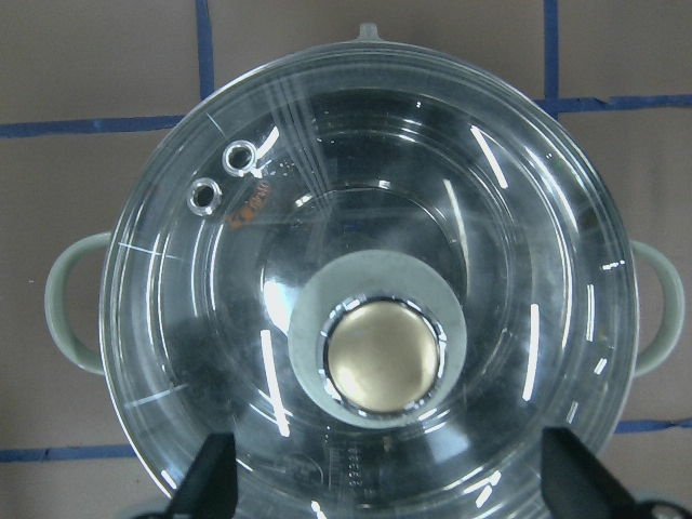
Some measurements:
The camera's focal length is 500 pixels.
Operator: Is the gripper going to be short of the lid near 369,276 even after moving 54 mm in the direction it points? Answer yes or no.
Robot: No.
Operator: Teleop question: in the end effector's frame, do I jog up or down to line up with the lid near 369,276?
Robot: Up.
